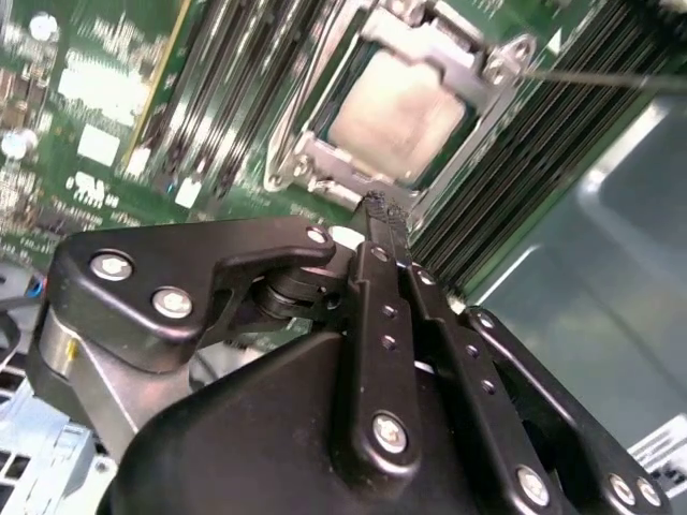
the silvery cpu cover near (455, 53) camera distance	15.4 cm.
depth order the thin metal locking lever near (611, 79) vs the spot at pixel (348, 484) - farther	The thin metal locking lever near (611, 79).
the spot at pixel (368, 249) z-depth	12.3 cm.
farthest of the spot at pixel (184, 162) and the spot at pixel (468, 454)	The spot at pixel (184, 162).
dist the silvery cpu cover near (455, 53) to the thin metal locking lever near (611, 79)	6.8 cm.
